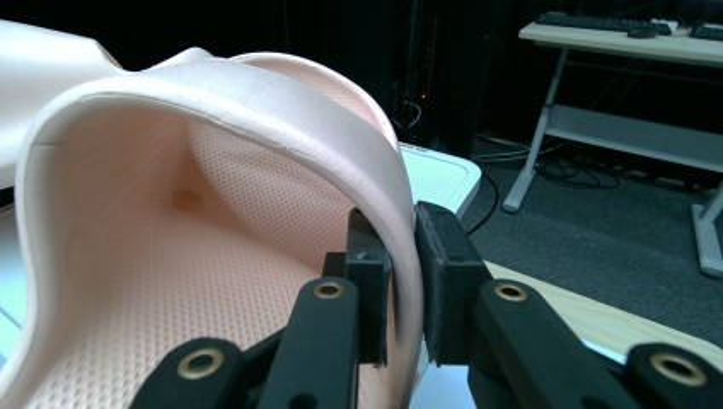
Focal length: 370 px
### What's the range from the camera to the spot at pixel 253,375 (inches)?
2.5 in.

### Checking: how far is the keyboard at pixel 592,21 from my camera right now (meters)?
1.356 m.

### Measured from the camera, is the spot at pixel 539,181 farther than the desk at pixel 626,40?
Yes.

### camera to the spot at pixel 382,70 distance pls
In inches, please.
63.8 in.

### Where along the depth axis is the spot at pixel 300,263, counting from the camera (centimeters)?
17.3 cm.

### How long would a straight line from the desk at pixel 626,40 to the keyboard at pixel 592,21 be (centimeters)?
18.3 cm.

